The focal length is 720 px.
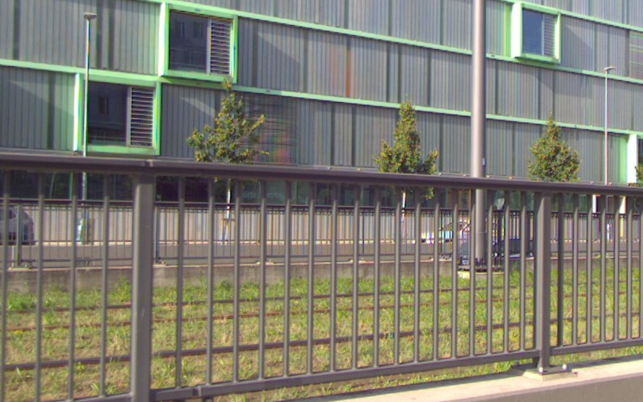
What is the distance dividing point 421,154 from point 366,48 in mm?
8190

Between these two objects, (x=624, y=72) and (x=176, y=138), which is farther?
(x=624, y=72)

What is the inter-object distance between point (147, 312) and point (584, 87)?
45755mm

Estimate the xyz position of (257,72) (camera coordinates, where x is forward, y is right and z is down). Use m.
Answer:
(37.03, -3.23, -6.32)

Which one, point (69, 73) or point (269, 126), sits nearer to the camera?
point (69, 73)

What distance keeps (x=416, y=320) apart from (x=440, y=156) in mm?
35231

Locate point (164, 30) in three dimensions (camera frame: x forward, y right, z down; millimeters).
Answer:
(33757, -7285, -7610)

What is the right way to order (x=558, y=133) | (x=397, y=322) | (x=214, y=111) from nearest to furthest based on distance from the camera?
(x=397, y=322) < (x=214, y=111) < (x=558, y=133)

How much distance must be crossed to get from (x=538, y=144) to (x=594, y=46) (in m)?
14.0

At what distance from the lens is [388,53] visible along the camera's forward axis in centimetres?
4109

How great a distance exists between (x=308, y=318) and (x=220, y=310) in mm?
1151

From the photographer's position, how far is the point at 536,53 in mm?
46049

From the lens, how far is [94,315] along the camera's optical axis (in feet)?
27.4

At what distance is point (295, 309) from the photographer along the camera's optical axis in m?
8.56

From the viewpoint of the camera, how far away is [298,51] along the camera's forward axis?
3817 centimetres

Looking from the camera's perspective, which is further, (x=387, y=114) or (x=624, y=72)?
(x=624, y=72)

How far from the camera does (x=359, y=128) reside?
39.9 metres

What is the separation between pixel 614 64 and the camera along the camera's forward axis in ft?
166

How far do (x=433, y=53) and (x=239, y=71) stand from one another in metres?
12.7

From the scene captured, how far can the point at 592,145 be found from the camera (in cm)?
4930

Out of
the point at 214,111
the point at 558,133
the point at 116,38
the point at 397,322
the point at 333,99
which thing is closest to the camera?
the point at 397,322

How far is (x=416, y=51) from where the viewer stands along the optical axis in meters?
41.9

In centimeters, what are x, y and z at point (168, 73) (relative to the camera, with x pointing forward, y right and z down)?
(3444, -722, -580)
